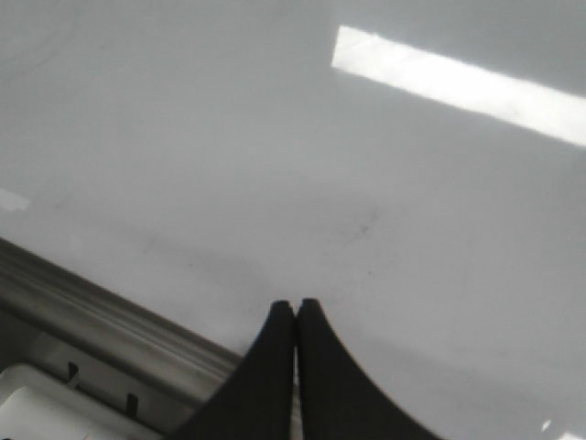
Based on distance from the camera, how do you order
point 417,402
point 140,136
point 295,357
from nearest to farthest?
point 295,357, point 417,402, point 140,136

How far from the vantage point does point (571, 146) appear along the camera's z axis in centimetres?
16.0

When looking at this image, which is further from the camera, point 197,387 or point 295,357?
point 197,387

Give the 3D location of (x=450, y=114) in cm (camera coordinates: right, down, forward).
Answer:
(5.6, -3.5, 16.5)

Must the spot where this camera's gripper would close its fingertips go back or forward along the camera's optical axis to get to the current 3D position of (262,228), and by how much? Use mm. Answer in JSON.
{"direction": "forward", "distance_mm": 47}

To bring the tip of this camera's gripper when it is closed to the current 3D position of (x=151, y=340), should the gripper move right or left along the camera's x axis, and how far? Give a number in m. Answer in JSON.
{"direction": "left", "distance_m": 0.051}

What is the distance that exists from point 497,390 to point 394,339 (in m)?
0.037

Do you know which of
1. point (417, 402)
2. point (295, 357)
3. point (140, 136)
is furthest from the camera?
point (140, 136)

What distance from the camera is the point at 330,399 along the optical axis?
7.2cm

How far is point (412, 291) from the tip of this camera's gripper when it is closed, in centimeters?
5.6

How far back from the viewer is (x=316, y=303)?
0.354 feet

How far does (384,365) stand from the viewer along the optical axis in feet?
0.506

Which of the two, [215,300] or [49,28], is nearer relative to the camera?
[215,300]

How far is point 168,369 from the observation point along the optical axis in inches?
6.04

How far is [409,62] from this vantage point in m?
0.168

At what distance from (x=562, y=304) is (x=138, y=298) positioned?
0.483 feet

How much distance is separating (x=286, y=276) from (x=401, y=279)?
0.134ft

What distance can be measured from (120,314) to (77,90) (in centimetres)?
8.9

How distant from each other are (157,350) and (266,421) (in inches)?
3.94

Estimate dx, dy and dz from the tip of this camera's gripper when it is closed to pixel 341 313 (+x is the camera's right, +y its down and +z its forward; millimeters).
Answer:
(15, 4, 40)

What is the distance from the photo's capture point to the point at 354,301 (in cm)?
15.8

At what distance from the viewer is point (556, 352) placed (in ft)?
0.495

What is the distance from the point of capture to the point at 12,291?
161 millimetres

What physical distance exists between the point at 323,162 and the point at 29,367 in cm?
24.1

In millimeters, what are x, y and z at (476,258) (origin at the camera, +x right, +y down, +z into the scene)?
(63, 17, 157)

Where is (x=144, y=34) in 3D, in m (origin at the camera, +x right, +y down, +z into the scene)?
(-0.060, -0.069, 0.178)
